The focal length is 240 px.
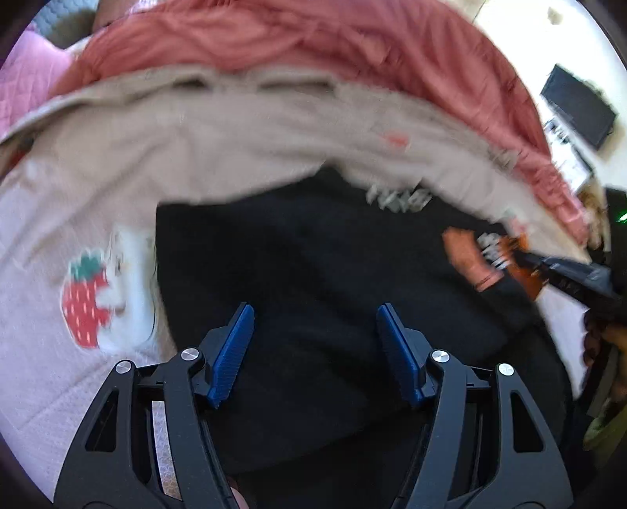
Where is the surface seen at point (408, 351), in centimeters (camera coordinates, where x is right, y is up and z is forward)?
(3.6, -3.8, 8.0)

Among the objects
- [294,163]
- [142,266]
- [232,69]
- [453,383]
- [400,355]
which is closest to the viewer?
[453,383]

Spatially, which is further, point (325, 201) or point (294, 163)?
point (294, 163)

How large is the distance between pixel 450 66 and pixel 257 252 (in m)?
0.748

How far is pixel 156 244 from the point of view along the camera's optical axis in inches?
4.99

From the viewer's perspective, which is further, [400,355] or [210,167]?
[210,167]

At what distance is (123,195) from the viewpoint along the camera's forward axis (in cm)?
14.8

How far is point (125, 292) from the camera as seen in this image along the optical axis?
114 mm

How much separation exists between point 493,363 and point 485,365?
11mm

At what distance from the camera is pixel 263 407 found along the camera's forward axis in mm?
92

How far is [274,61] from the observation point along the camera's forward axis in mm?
329

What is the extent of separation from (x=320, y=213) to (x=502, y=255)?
20.2 cm

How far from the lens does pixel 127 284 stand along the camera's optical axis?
0.384 ft

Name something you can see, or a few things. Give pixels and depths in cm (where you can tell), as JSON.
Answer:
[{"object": "plain black cloth", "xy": [313, 255], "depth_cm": 13.9}, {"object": "orange cuff", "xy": [466, 250], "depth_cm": 20.3}, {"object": "black screen", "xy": [576, 105]}]

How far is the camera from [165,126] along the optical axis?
0.671 ft

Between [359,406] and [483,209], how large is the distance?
1.159ft

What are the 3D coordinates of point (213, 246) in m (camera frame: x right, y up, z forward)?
(-0.056, 0.002, 0.129)

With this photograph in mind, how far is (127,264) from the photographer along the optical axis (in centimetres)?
12.3
